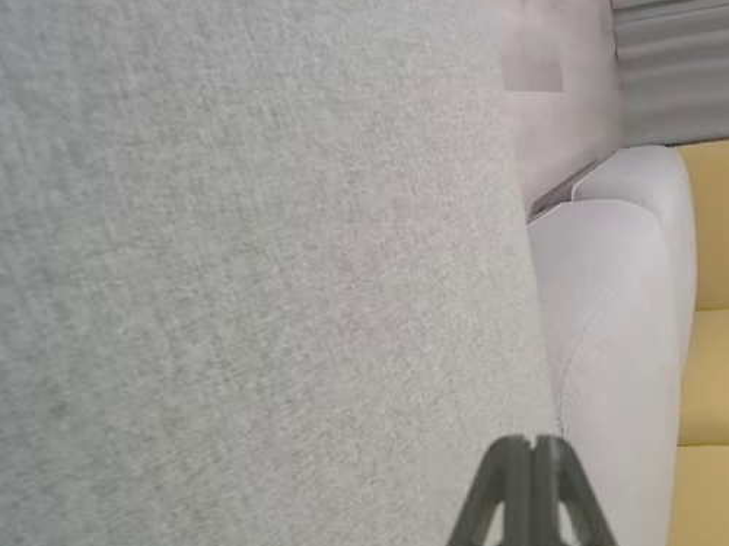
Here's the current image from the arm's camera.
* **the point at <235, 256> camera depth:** 6.6 inches
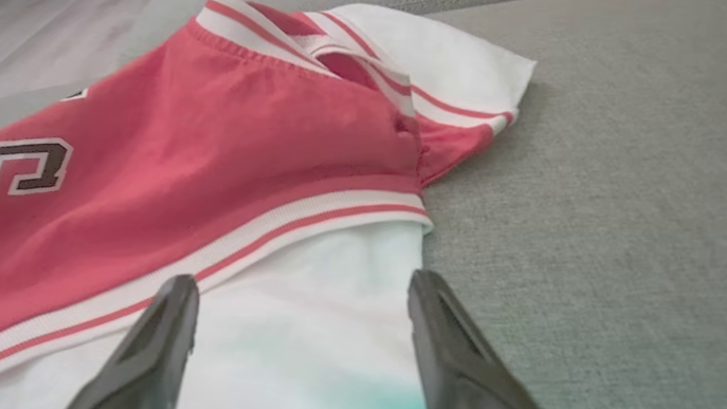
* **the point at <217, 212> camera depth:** 7.2 inches
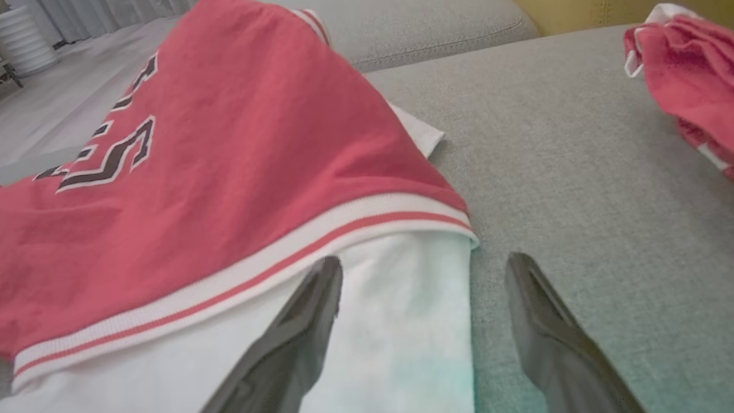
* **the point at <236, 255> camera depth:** 6.2 inches
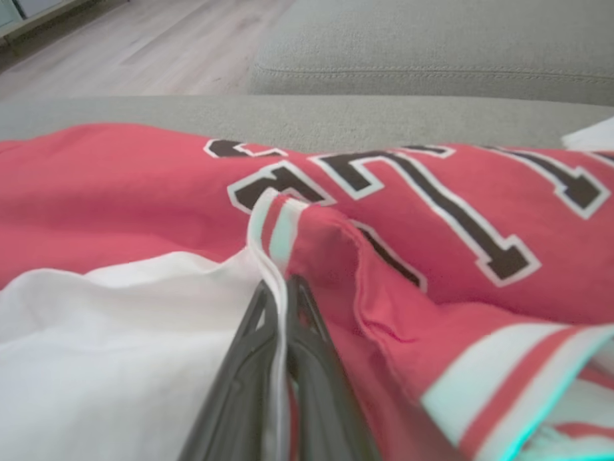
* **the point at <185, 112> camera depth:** 10.2 inches
